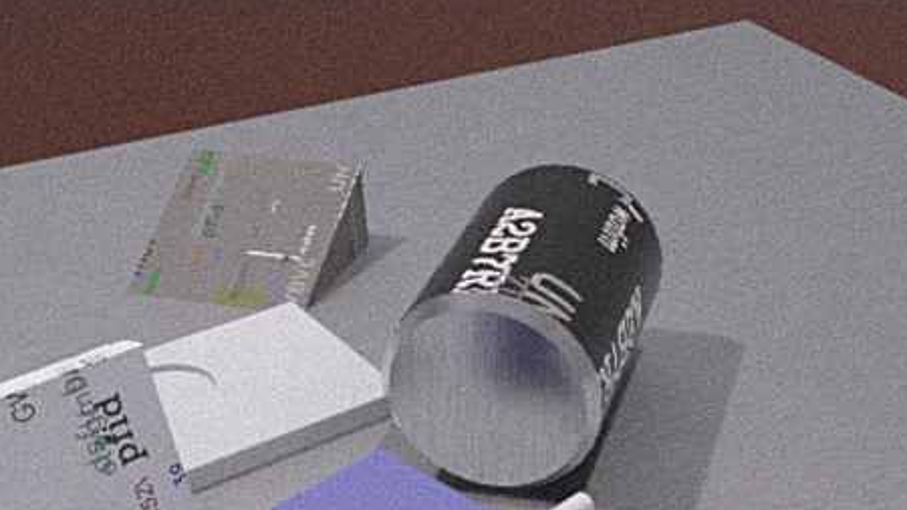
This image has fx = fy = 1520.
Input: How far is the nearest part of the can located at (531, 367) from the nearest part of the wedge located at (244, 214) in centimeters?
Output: 8 cm
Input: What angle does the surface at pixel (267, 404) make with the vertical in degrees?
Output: 90°
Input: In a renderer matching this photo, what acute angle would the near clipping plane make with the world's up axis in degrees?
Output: 26°
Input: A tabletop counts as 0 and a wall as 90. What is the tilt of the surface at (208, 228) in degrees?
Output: 29°
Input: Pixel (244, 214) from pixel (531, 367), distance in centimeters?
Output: 22 cm
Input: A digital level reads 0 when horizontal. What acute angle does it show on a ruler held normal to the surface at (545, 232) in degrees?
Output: 78°
